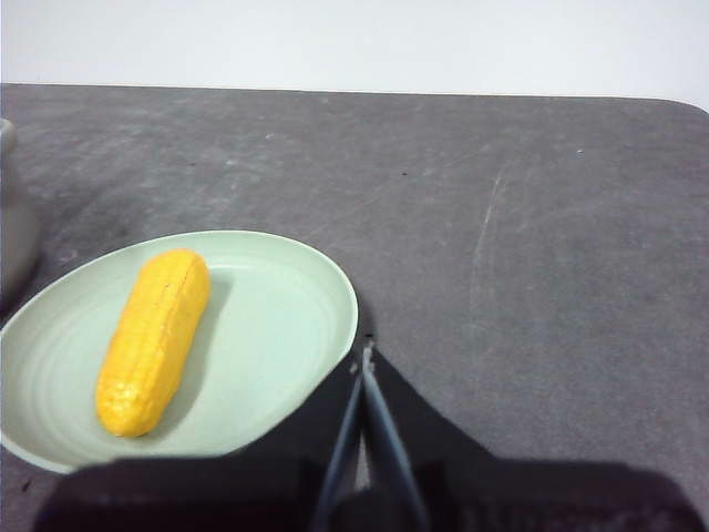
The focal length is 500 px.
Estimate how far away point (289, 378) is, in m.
0.28
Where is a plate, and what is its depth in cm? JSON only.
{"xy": [278, 321], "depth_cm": 31.6}
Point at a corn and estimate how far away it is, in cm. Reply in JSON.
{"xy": [156, 338], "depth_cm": 25.6}
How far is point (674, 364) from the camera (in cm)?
28.6
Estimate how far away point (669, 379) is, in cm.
27.7
